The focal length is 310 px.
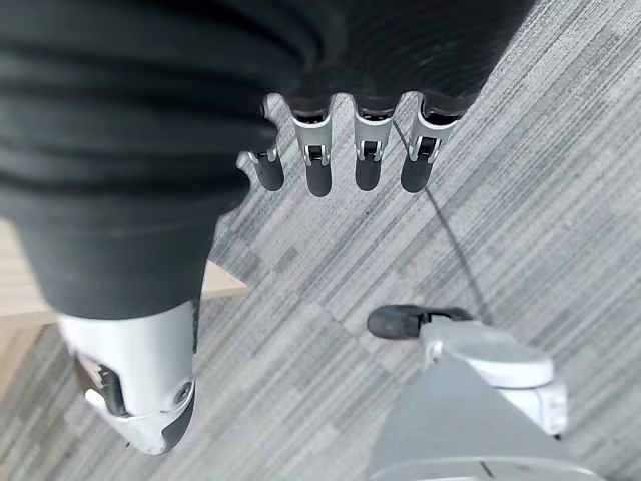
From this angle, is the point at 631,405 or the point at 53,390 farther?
the point at 53,390

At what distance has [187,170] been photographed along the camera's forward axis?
5.5cm

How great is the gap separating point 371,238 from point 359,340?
200mm

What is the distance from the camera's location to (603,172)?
1.669 ft

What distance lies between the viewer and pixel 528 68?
1.756ft

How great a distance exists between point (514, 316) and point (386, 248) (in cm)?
24.6

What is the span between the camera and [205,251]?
0.269 ft

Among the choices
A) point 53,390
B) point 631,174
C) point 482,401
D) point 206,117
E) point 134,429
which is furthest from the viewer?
point 53,390

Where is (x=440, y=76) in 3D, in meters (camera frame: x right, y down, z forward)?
(0.032, -0.043, 0.075)

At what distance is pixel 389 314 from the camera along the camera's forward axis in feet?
1.96

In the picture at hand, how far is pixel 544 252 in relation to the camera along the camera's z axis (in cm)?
53.7

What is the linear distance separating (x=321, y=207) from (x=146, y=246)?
1.937 feet

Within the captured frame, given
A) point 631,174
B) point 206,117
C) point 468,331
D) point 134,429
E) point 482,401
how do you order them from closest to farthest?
point 206,117
point 134,429
point 482,401
point 468,331
point 631,174

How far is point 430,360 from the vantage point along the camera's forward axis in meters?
0.33

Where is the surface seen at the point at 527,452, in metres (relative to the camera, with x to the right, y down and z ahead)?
(0.091, 0.080, 0.129)

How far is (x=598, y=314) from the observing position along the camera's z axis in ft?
1.71

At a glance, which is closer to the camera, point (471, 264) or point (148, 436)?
point (148, 436)

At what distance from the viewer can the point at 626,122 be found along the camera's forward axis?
0.50 m

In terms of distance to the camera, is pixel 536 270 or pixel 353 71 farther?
pixel 536 270

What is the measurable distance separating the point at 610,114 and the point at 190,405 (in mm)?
716

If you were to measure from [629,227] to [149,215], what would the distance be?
706 mm

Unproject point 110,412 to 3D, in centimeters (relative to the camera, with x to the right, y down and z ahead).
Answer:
(-6.4, 5.1, 10.3)

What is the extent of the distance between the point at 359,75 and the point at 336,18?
0.75 inches
